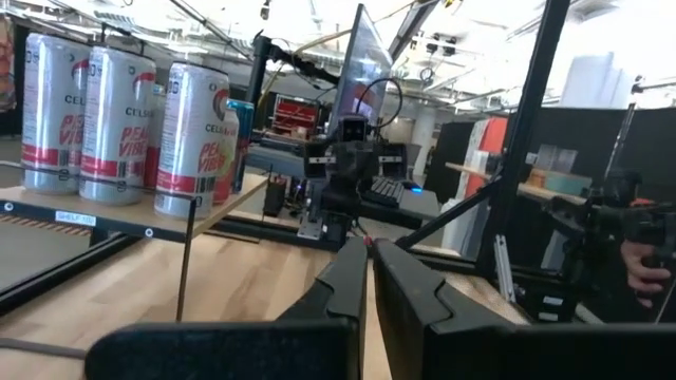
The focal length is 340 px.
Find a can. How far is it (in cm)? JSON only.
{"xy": [120, 82], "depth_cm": 32.4}
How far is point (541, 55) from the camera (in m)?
0.700
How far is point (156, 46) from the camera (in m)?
4.493
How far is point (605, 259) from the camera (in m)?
0.777
